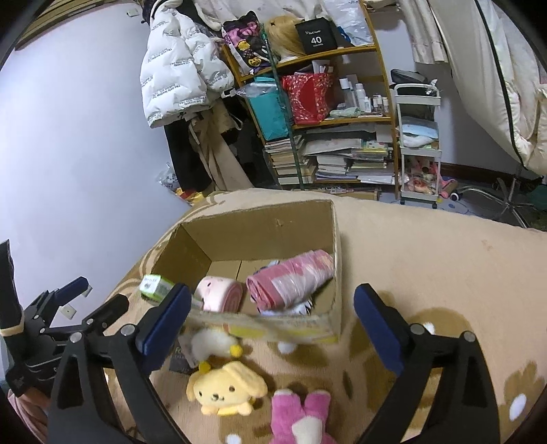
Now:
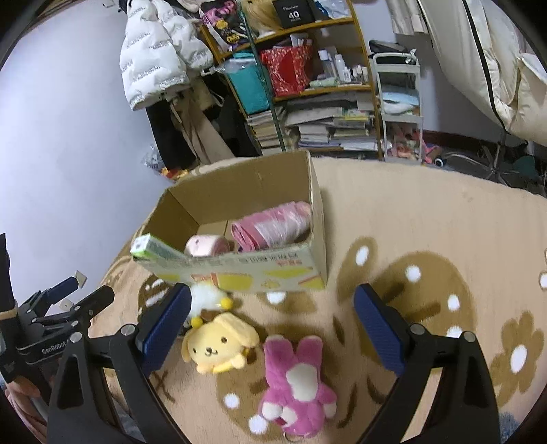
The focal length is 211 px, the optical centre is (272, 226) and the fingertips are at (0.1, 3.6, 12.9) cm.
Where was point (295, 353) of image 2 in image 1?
[303, 406]
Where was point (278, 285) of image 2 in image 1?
[290, 338]
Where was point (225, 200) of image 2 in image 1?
[241, 242]
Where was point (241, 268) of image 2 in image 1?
[255, 324]
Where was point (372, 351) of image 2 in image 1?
[377, 403]
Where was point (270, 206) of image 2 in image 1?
[288, 256]
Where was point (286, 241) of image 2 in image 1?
[303, 298]
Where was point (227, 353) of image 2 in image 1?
[234, 401]
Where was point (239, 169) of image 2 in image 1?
[257, 213]
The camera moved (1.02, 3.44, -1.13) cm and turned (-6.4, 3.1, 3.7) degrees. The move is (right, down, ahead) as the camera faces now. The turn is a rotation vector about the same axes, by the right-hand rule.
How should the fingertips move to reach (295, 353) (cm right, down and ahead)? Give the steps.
Match in image 1: (303, 406)
Lens distortion: too large to triangulate
Depth by eye: about 20.9 cm
Right of the camera: about 2.6 cm
Down from the camera: about 14.4 cm
Offset = (right, down, depth) - fingertips = (2.6, 14.4, 20.9) - (0.1, 3.6, 12.9) = (2.5, 10.8, 8.0) cm
If I closed now, would that point be between the fingertips? no
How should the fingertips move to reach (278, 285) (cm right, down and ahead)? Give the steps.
Match in image 1: (290, 338)
Lens distortion: too large to triangulate
Depth by eye: about 24.3 cm
Right of the camera = (x - centre x) * depth / focal length = (278 - 272) * 24.3 / 211 = 0.7 cm
Down from the camera = (y - centre y) * depth / focal length = (285 - 226) * 24.3 / 211 = 6.8 cm
Offset = (right, down, depth) - fingertips = (0.7, 6.8, 24.3) - (0.1, 3.6, 12.9) = (0.6, 3.2, 11.4) cm
If I closed now, would that point be between the fingertips? no
